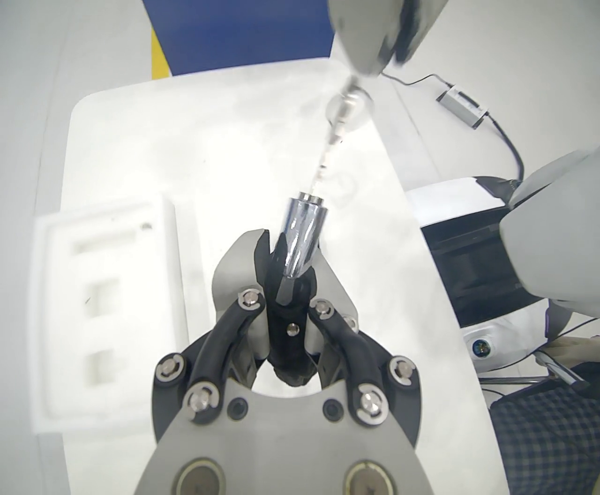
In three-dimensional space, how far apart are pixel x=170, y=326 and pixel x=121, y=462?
Around 19.3 cm.

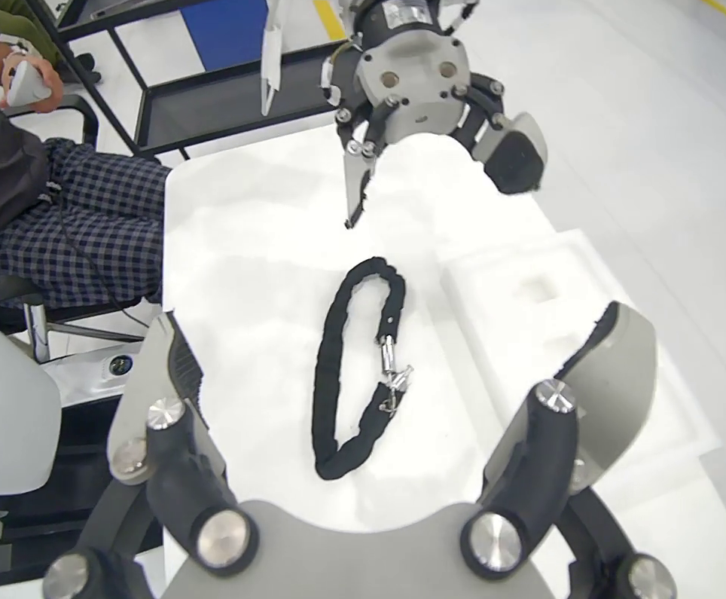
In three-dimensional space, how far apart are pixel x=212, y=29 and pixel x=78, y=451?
Around 177.3 cm.

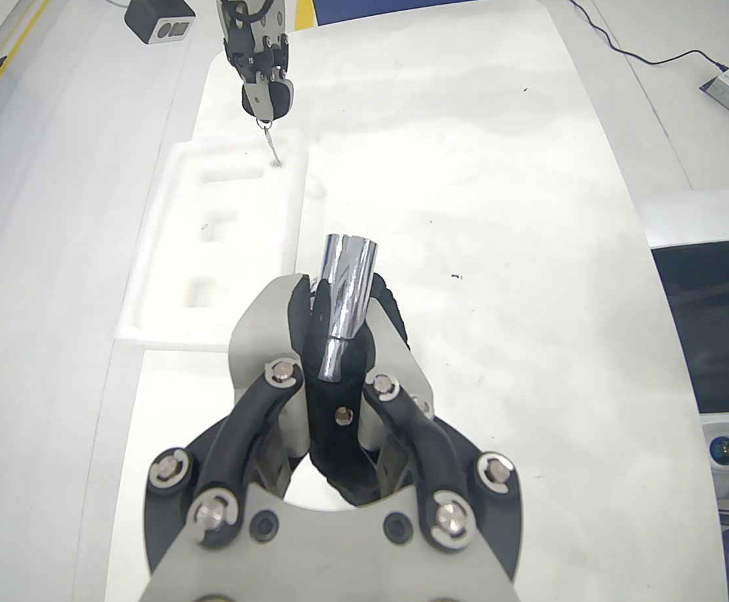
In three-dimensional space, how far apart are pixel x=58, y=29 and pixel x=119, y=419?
Around 304.7 cm.

